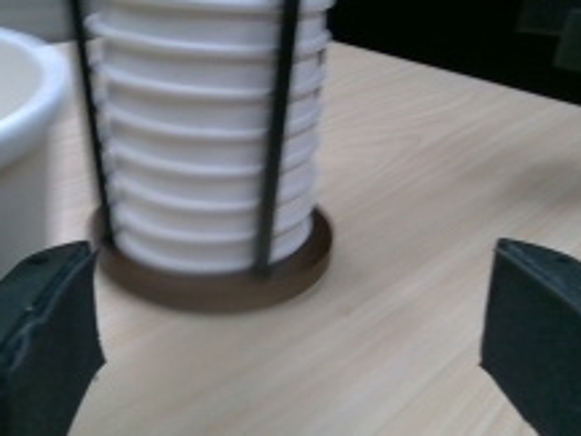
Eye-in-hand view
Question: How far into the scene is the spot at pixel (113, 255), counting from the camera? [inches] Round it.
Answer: 9 in

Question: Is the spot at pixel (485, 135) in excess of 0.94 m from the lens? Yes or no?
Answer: no

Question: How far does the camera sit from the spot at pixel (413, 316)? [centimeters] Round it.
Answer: 23 cm

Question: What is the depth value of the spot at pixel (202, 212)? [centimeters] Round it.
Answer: 21 cm

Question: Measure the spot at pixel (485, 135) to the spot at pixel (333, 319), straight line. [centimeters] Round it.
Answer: 27 cm

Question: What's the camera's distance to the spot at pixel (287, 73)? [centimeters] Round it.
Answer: 19 cm

